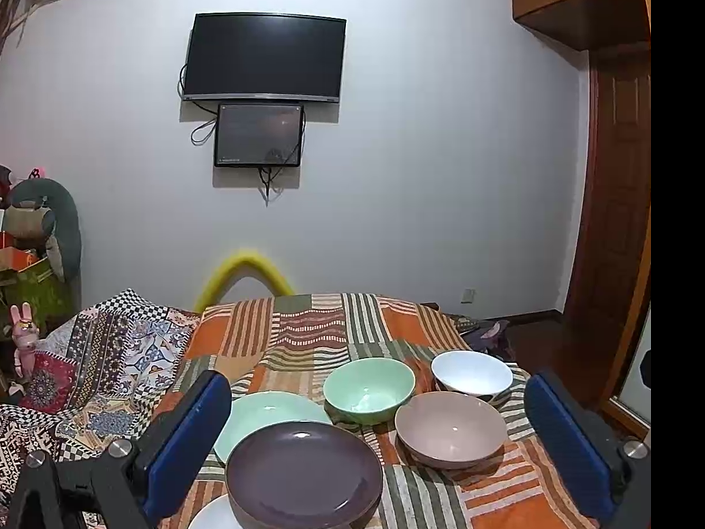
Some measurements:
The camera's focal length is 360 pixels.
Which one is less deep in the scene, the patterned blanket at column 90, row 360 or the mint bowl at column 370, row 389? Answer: mint bowl
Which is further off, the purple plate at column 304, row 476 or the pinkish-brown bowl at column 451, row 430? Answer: pinkish-brown bowl
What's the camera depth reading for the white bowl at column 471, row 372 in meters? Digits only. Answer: 0.588
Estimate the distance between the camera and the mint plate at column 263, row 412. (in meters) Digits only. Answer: 0.532
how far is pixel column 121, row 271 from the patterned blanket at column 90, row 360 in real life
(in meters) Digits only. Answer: 0.872
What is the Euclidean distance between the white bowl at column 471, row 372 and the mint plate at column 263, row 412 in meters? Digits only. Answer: 0.373
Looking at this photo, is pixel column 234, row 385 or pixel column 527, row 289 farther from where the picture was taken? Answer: pixel column 527, row 289
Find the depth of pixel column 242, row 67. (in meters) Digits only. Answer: 1.398
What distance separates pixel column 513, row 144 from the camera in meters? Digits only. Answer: 1.809
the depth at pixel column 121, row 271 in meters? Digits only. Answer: 1.575
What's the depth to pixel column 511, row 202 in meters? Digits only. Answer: 1.909
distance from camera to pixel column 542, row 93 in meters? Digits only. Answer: 1.753
